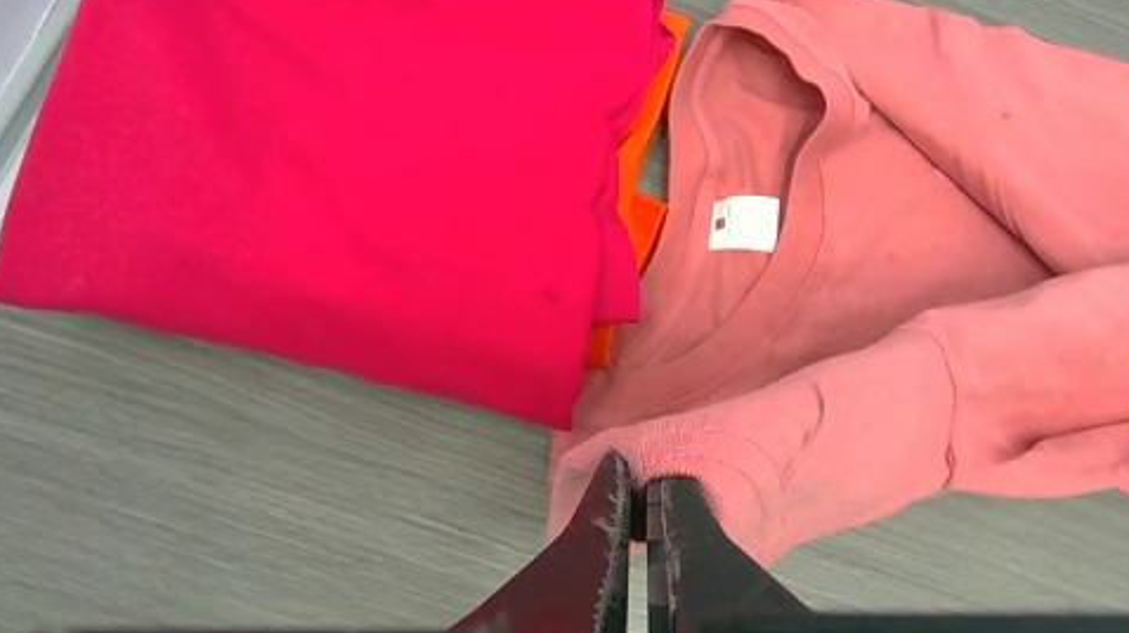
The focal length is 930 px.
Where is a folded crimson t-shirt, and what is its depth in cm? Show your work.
Position in the image: (336, 107)
Edges: (62, 61), (654, 198)
Apparent size = √((654 − 62)² + (198 − 61)²) = 608 px
Physical size ≈ 23.2 cm
Depth = focal length × physical size ÷ apparent size = 930 × 23.2 ÷ 608 = 35.5 cm
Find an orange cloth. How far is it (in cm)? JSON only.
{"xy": [643, 213], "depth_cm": 41.7}
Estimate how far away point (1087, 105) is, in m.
0.478
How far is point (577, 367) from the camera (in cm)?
34.7
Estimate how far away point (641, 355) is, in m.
0.402
